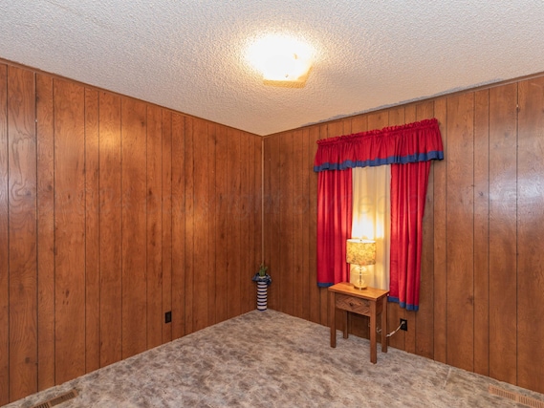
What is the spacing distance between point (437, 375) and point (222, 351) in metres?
1.93

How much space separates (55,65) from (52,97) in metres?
0.28

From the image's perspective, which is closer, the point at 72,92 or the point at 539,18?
the point at 539,18

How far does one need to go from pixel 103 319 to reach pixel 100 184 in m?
1.19

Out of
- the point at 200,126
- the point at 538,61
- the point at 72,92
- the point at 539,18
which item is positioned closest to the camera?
the point at 539,18

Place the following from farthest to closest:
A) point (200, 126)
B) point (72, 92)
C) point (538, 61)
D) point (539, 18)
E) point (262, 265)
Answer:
point (262, 265)
point (200, 126)
point (72, 92)
point (538, 61)
point (539, 18)

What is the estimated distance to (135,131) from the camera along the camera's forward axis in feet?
9.20

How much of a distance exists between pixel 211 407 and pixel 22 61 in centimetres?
282

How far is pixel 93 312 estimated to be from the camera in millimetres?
2517

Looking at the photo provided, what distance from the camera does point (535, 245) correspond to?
7.31ft

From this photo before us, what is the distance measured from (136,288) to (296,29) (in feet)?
8.48

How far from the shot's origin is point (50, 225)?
2295 mm

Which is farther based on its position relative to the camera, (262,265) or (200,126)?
(262,265)

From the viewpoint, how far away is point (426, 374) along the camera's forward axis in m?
2.45

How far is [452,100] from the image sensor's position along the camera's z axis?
8.50 feet

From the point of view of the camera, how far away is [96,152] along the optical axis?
8.37ft

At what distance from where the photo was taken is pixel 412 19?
5.19ft

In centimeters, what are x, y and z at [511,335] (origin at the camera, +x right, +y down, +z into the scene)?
(192, 106, 231)

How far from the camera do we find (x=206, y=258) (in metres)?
3.44

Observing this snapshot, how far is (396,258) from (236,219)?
1.97m

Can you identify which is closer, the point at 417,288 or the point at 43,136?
the point at 43,136

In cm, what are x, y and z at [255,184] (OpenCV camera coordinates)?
(-23, -27, 409)

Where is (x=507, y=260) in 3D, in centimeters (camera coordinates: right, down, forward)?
(191, 46, 233)
